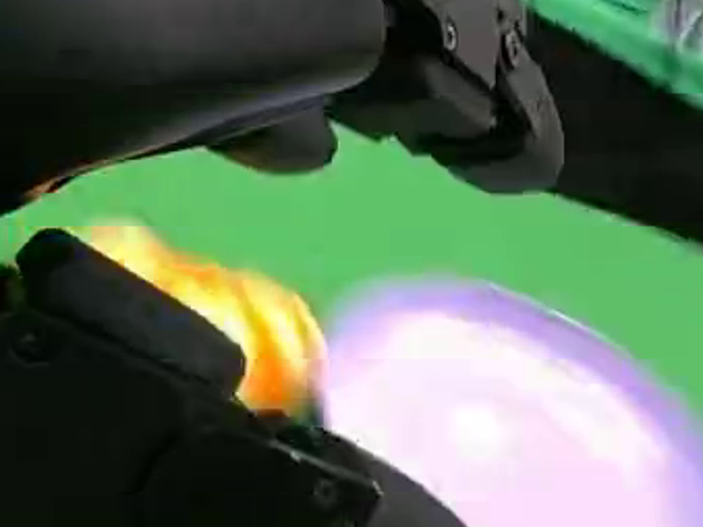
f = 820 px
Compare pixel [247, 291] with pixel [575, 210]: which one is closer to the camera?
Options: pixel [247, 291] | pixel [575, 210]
pixel [247, 291]
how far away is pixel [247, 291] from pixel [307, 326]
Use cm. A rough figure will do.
3 cm.
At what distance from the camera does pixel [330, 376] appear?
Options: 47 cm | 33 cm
33 cm
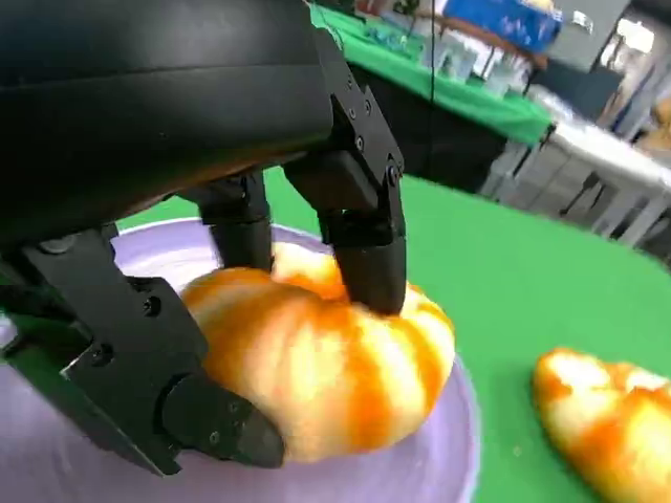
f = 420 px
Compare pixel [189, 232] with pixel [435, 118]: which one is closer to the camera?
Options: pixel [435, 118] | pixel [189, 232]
pixel [189, 232]
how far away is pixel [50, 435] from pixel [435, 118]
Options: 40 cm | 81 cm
81 cm
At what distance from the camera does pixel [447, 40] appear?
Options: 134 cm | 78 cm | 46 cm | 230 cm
78 cm
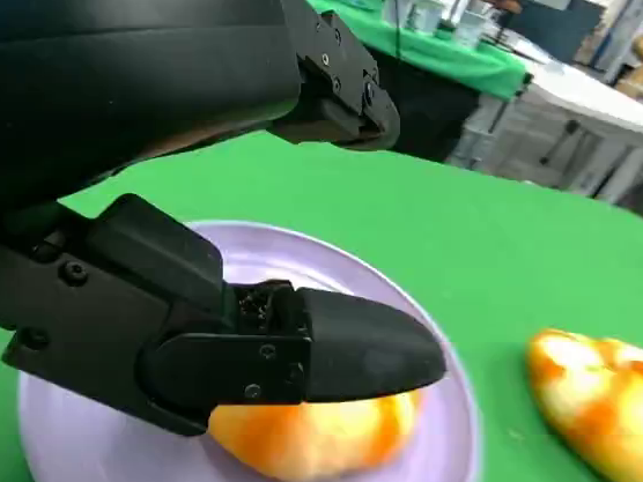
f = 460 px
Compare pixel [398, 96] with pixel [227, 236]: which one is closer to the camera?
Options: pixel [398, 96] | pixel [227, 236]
pixel [227, 236]
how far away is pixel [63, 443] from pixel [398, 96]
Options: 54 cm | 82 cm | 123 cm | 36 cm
82 cm
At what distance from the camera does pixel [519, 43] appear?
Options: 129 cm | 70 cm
129 cm
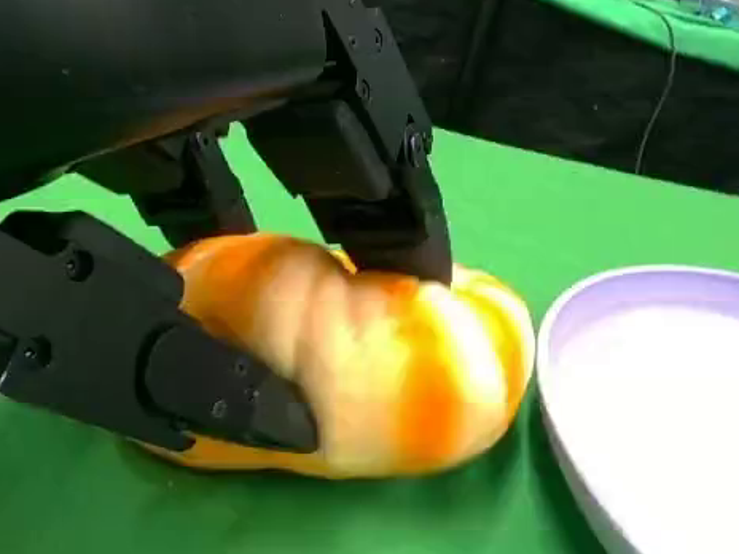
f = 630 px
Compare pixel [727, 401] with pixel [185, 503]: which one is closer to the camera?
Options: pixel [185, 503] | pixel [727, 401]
pixel [185, 503]
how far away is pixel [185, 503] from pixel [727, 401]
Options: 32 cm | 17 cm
17 cm
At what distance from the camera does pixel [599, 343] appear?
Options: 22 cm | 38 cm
22 cm
